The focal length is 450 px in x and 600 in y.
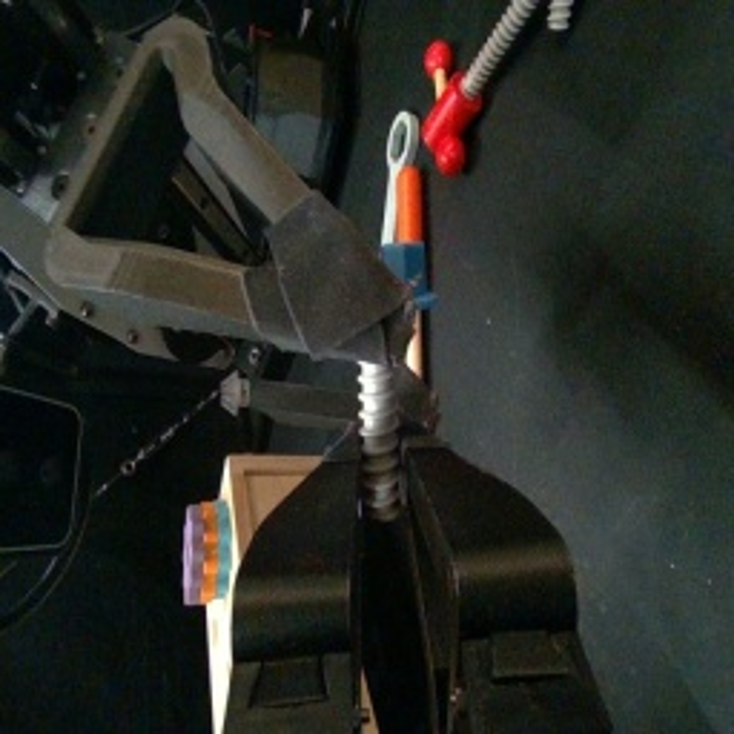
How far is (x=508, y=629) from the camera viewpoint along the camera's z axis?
0.231ft

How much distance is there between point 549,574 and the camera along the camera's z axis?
7.1 centimetres

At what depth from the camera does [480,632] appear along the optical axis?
0.231 feet

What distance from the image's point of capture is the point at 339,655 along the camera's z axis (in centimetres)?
7.0

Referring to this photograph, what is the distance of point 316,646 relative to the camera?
69 millimetres
